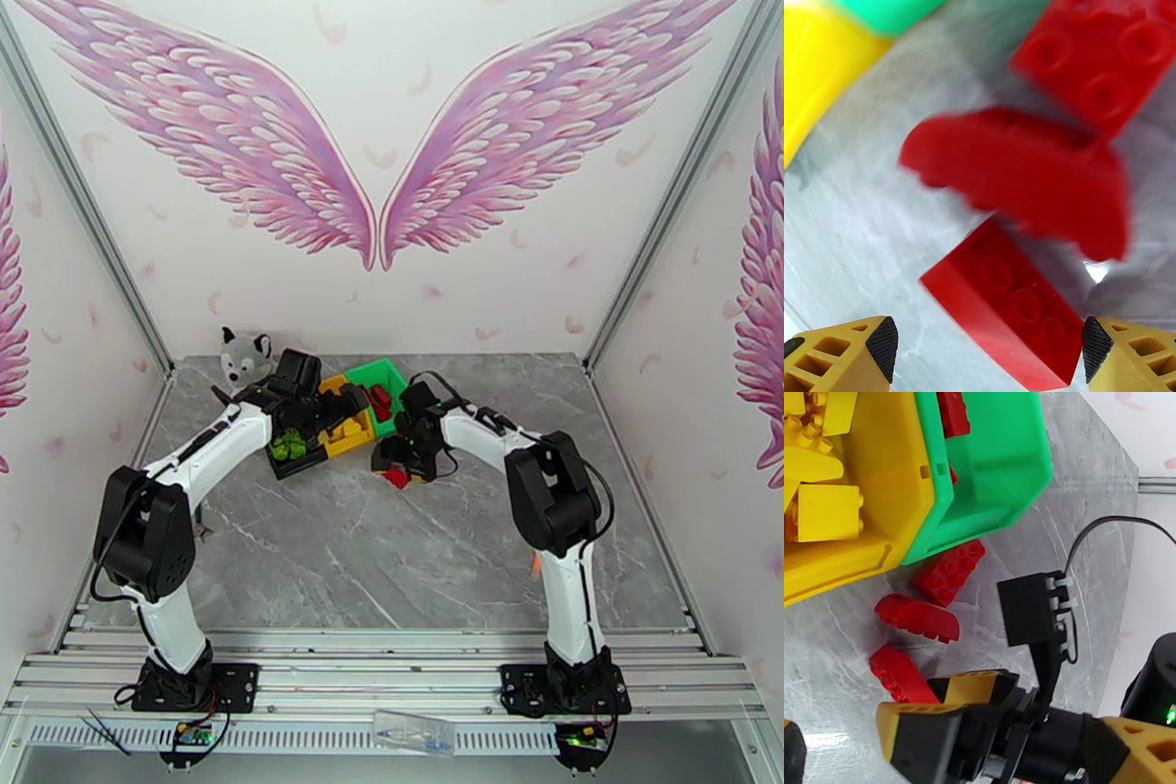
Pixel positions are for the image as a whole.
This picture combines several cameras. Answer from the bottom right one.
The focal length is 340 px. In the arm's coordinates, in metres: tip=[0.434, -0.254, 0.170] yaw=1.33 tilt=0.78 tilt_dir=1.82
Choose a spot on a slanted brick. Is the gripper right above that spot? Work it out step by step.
Slanted brick: pixel (900, 674)
Going straight down, the gripper lands at: (791, 622)
Error right in the picture ≈ 0.070 m
Error up in the picture ≈ -0.046 m
Picture right, in the arm's axes = (cos(yaw), sin(yaw)) = (cos(1.33), sin(1.33)) = (0.238, 0.971)
Picture up, in the arm's axes = (-sin(yaw), cos(yaw)) = (-0.971, 0.238)
Move = error right * picture right + error up * picture up = 0.070 * (0.238, 0.971) + (-0.046) * (-0.971, 0.238) = (0.061, 0.057) m
Target = tip + move = (0.434, -0.254) + (0.061, 0.057) = (0.495, -0.197) m
Length of the move = sqrt(0.061^2 + 0.057^2) = 0.083 m
Lined up (within 0.02 m)? 0.083 >= 0.02, so no
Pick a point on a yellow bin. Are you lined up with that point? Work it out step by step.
Yellow bin: pixel (828, 563)
Going straight down, the gripper lands at: (791, 622)
Error right in the picture ≈ 0.012 m
Error up in the picture ≈ 0.041 m
Picture right, in the arm's axes = (cos(yaw), sin(yaw)) = (cos(1.33), sin(1.33)) = (0.238, 0.971)
Picture up, in the arm's axes = (-sin(yaw), cos(yaw)) = (-0.971, 0.238)
Move = error right * picture right + error up * picture up = 0.012 * (0.238, 0.971) + 0.041 * (-0.971, 0.238) = (-0.037, 0.021) m
Target = tip + move = (0.434, -0.254) + (-0.037, 0.021) = (0.397, -0.233) m
Length of the move = sqrt((-0.037)^2 + 0.021^2) = 0.043 m
Lined up (within 0.02 m)? 0.043 >= 0.02, so no
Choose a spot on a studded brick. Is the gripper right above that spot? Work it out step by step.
Studded brick: pixel (951, 571)
Going straight down, the gripper lands at: (791, 622)
Error right in the picture ≈ 0.119 m
Error up in the picture ≈ 0.025 m
Picture right, in the arm's axes = (cos(yaw), sin(yaw)) = (cos(1.33), sin(1.33)) = (0.238, 0.971)
Picture up, in the arm's axes = (-sin(yaw), cos(yaw)) = (-0.971, 0.238)
Move = error right * picture right + error up * picture up = 0.119 * (0.238, 0.971) + 0.025 * (-0.971, 0.238) = (0.004, 0.121) m
Target = tip + move = (0.434, -0.254) + (0.004, 0.121) = (0.438, -0.133) m
Length of the move = sqrt(0.004^2 + 0.121^2) = 0.121 m
Lined up (within 0.02 m)? 0.121 >= 0.02, so no
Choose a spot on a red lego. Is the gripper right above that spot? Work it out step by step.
Red lego: pixel (951, 398)
Going straight down, the gripper lands at: (791, 622)
Error right in the picture ≈ 0.108 m
Error up in the picture ≈ 0.159 m
Picture right, in the arm's axes = (cos(yaw), sin(yaw)) = (cos(1.33), sin(1.33)) = (0.238, 0.971)
Picture up, in the arm's axes = (-sin(yaw), cos(yaw)) = (-0.971, 0.238)
Move = error right * picture right + error up * picture up = 0.108 * (0.238, 0.971) + 0.159 * (-0.971, 0.238) = (-0.129, 0.143) m
Target = tip + move = (0.434, -0.254) + (-0.129, 0.143) = (0.305, -0.111) m
Length of the move = sqrt((-0.129)^2 + 0.143^2) = 0.193 m
Lined up (within 0.02 m)? 0.193 >= 0.02, so no
